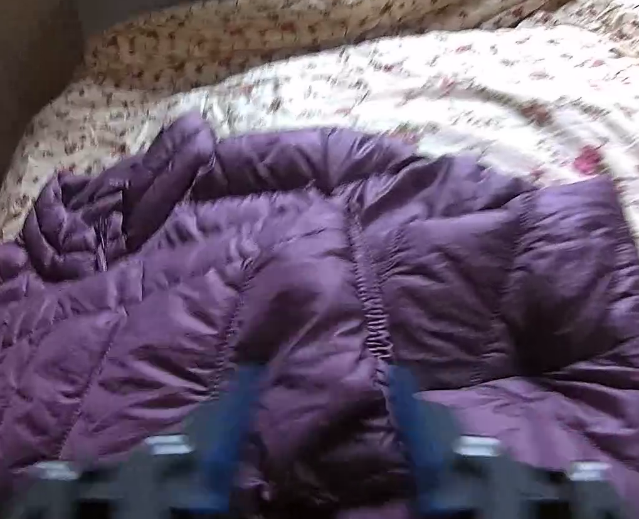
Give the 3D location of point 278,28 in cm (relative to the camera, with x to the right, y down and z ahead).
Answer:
(-7.9, -45.5, 65.8)

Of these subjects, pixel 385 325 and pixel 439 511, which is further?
pixel 385 325

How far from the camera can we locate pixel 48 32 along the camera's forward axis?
0.836m

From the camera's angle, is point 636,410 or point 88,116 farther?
point 88,116

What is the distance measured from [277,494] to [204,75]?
0.827 meters

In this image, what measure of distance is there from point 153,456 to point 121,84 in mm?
877

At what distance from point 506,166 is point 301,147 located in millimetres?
124

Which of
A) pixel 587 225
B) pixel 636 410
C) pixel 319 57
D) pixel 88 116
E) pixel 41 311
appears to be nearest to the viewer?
pixel 636 410

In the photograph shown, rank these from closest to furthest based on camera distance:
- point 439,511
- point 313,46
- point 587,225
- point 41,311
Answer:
point 439,511, point 587,225, point 41,311, point 313,46

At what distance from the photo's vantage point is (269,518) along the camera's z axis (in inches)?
3.82

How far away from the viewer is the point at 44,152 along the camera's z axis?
0.497m

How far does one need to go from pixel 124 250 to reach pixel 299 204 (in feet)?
0.364

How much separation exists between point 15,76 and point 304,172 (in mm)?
1395

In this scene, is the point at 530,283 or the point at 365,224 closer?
the point at 530,283

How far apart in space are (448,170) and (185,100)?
1.443 feet

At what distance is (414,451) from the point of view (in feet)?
0.254

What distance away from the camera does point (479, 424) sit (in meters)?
0.113

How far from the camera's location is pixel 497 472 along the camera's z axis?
0.063 meters

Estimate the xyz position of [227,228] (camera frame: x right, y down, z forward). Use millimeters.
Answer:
(-45, -15, 183)

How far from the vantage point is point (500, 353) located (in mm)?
133

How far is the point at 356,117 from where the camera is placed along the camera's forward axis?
272 millimetres

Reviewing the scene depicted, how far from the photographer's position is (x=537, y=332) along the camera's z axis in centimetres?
12.7

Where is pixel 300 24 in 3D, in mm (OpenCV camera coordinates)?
(-37, -457, 648)
